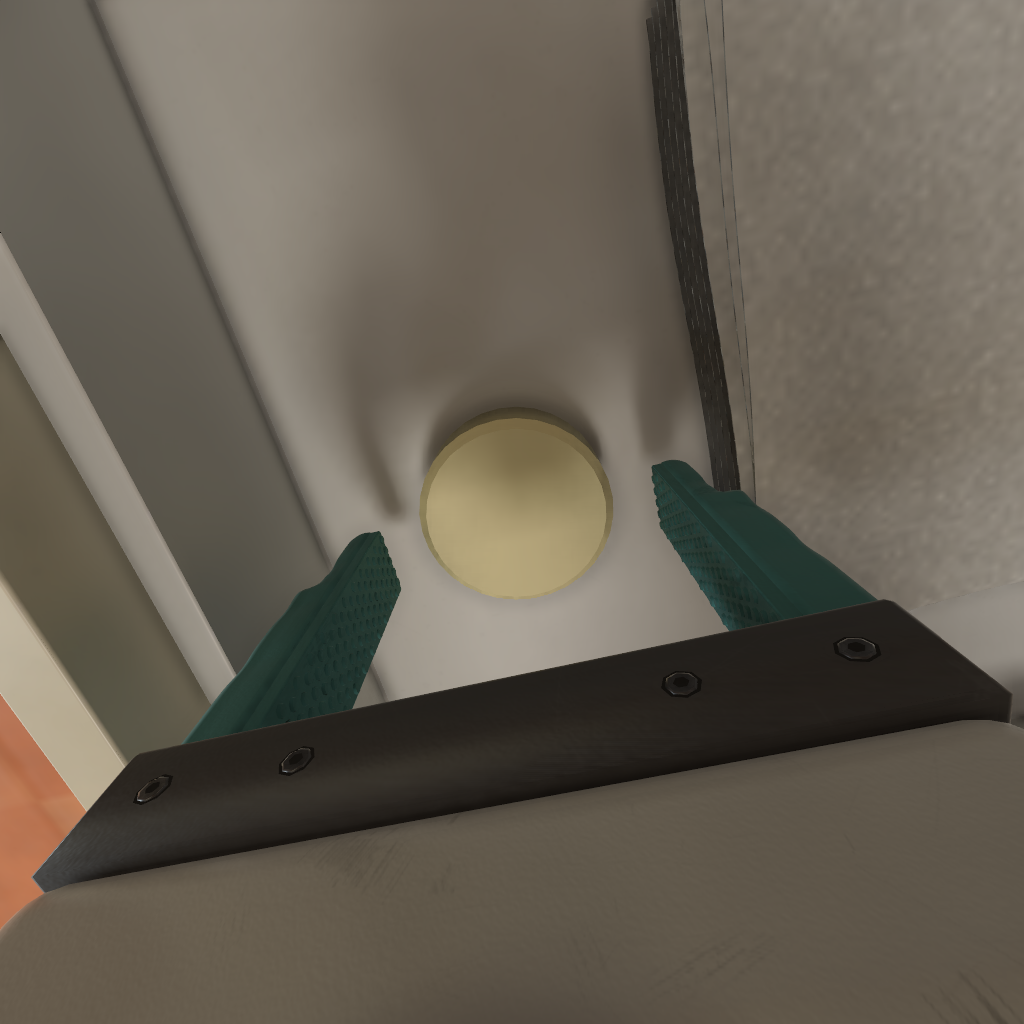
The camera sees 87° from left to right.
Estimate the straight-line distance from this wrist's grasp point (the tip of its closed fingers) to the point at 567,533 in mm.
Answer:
19

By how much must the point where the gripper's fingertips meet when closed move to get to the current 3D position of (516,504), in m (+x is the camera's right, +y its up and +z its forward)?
(-0.001, 0.009, 0.003)

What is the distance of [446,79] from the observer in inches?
6.63

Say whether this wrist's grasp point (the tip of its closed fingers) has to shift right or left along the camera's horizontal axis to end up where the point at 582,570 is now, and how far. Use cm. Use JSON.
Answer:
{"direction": "right", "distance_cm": 2.3}

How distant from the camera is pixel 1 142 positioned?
0.395 feet

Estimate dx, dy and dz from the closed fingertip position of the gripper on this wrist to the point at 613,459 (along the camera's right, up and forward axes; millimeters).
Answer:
(37, 27, 26)

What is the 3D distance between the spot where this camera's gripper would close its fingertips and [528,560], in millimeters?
16

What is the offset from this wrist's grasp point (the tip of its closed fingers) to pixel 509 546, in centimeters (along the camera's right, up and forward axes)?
(-0.4, -0.6, 0.9)

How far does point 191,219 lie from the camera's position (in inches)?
7.20

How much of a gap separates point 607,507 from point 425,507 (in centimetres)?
6.4

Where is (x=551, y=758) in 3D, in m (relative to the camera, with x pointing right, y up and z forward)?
(0.004, -0.028, 0.060)

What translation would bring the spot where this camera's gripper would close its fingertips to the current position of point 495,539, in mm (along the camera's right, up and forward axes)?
(-9, -4, 8)

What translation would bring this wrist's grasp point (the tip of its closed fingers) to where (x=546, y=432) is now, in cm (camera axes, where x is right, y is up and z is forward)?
(0.9, 3.3, -0.5)

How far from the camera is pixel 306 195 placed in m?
0.180

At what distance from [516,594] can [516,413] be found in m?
0.067

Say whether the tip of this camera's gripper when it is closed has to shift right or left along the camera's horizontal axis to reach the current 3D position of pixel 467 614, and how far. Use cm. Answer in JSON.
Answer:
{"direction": "left", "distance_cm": 2.3}

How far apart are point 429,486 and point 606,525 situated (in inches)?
2.53

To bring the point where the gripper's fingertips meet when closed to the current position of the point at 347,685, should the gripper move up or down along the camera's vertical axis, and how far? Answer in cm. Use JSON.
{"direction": "down", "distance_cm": 3.8}

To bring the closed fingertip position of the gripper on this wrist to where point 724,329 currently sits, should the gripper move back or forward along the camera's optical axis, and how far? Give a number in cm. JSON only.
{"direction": "back", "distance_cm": 2.4}

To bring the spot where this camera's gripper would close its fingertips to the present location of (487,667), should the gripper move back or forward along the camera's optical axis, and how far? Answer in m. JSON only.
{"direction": "forward", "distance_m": 0.062}
